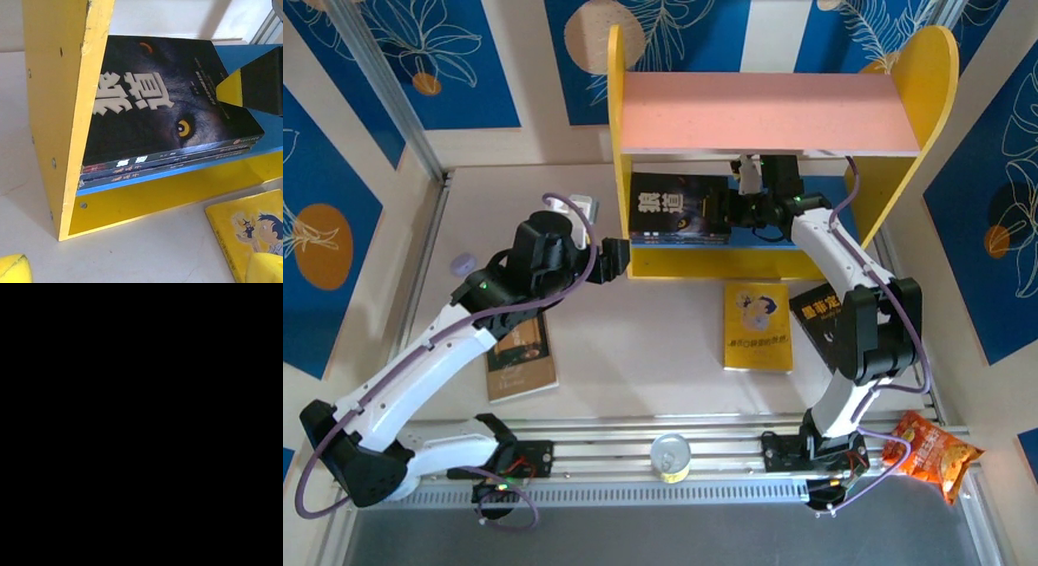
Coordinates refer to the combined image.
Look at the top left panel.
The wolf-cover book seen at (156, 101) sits 9 in from the gripper's fingertips.
